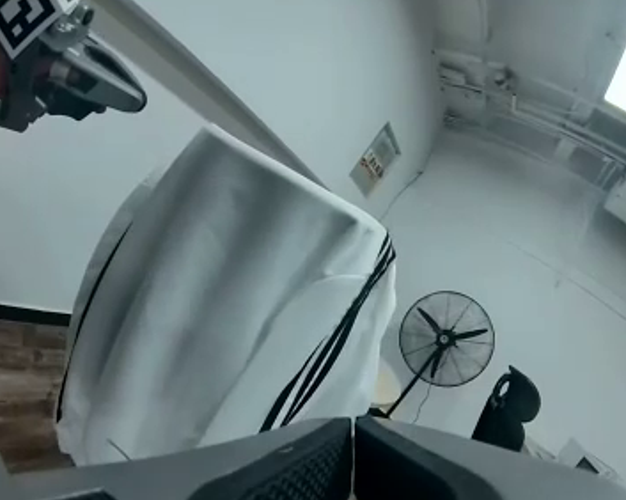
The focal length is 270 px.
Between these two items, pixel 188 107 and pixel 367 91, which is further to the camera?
pixel 367 91

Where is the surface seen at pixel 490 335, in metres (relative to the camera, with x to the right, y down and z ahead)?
(1.413, 0.672, 1.787)

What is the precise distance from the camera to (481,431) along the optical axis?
2.927 ft

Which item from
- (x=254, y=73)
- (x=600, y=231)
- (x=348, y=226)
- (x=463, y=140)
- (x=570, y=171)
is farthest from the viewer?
(x=463, y=140)

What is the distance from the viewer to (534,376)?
172.1 cm

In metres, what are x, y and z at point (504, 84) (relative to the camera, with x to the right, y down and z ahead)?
(1.358, -1.298, 1.564)

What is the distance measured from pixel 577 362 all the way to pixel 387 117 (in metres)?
2.744

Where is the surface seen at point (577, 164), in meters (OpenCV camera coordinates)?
(2.587, -0.976, 1.909)

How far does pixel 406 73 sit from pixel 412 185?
4.012 ft

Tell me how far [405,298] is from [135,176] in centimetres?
238.1

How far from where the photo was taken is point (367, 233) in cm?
27.4

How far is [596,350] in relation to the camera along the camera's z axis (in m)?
1.488

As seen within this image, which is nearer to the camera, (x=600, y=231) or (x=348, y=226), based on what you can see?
(x=348, y=226)

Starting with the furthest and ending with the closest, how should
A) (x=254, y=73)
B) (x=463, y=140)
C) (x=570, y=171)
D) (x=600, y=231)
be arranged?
1. (x=463, y=140)
2. (x=570, y=171)
3. (x=600, y=231)
4. (x=254, y=73)

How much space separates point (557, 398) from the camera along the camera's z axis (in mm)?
1548

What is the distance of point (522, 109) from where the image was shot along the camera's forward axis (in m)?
1.891

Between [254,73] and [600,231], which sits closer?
[254,73]

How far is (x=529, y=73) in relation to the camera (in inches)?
58.73

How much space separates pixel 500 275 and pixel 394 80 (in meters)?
1.960

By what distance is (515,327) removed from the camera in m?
1.945

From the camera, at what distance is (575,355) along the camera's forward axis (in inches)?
62.31

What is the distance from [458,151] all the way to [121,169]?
3027 millimetres

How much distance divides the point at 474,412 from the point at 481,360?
0.526 metres
